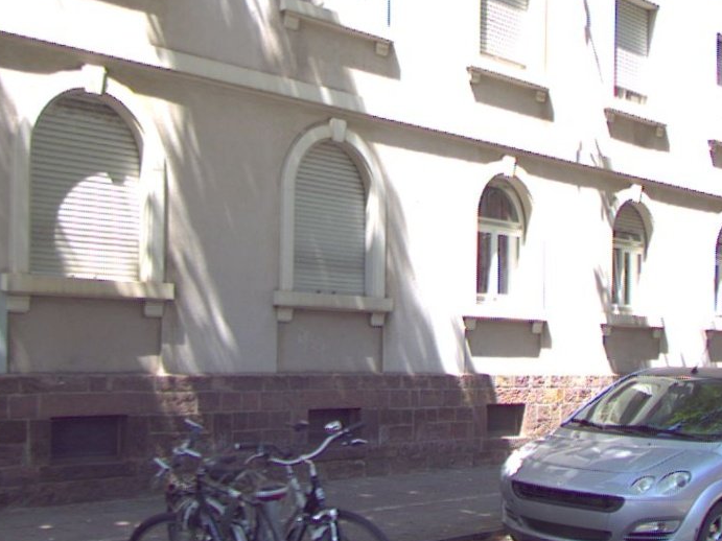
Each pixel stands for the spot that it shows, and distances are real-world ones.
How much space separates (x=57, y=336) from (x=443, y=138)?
18.6 ft

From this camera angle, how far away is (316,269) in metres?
11.5

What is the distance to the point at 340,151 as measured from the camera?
38.7 ft

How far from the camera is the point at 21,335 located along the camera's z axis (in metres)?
8.85

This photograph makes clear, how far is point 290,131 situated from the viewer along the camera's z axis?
439 inches

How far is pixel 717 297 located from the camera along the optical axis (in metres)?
18.0

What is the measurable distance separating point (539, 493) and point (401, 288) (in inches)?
196

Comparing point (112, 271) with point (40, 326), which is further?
point (112, 271)

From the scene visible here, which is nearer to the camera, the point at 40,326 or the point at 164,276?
the point at 40,326

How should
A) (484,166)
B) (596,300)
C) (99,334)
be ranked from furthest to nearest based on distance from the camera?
(596,300)
(484,166)
(99,334)

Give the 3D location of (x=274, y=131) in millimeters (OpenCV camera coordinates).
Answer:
(-919, -1398, 10929)

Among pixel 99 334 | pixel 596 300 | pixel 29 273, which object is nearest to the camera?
pixel 29 273

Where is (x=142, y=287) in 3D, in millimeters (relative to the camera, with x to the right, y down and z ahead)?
(-2060, 156, 9622)

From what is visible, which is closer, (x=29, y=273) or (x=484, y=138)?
(x=29, y=273)

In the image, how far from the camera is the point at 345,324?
11.6 m

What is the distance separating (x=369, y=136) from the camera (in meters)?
12.0

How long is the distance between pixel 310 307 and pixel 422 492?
227 cm

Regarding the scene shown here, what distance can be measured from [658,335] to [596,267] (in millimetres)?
1973

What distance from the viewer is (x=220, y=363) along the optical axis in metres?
10.3

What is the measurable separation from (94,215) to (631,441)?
511 centimetres

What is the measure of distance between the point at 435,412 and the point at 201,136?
4.38m

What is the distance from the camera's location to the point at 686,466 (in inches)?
282

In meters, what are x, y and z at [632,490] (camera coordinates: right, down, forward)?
(1.80, 1.42, 7.00)
